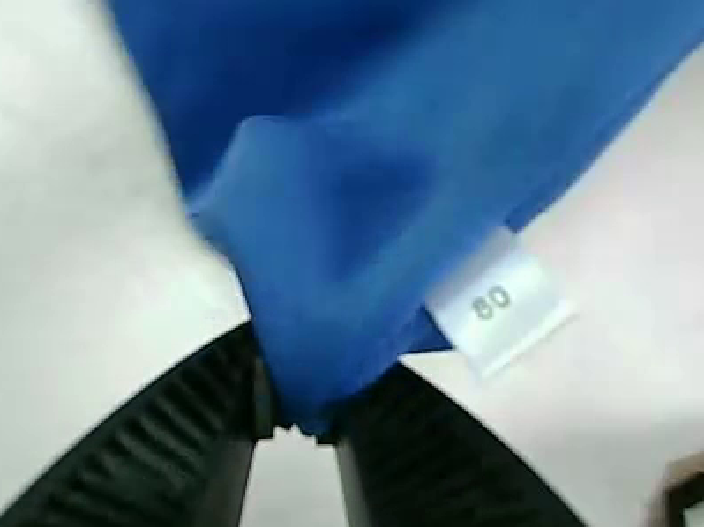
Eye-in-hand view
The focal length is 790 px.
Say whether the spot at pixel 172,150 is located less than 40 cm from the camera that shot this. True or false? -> true
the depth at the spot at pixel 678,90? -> 21.5 cm
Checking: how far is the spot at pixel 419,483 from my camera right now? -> 9.8 cm
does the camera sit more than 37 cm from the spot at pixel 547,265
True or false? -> false
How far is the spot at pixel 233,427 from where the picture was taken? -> 11.0 cm
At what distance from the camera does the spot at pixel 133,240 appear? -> 24.5 cm
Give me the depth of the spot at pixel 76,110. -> 23.0 cm
